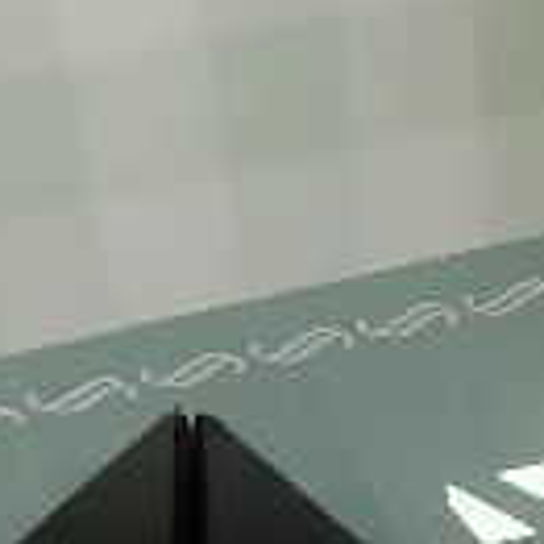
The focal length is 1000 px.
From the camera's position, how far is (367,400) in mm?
328

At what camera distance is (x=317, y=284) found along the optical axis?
1.026ft

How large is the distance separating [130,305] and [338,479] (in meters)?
0.09

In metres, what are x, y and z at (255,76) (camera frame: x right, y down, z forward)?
(-0.005, -0.056, 0.291)

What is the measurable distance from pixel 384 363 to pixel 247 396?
0.151 ft

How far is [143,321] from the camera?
0.30m

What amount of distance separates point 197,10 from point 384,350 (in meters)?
0.12

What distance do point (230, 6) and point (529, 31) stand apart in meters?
0.09

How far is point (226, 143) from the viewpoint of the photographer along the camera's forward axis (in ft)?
0.96

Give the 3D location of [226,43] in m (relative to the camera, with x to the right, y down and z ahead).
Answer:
(-0.013, -0.065, 0.286)

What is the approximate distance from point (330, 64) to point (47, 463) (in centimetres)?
14.9

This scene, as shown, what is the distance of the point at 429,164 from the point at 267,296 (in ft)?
0.21

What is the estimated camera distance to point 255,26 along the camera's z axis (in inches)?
11.29

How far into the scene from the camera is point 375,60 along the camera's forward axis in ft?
0.98

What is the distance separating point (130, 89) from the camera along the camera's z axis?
11.13 inches

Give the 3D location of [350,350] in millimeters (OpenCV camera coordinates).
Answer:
(25, 25, 322)

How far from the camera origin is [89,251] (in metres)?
0.29

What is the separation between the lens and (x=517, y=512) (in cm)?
35.3
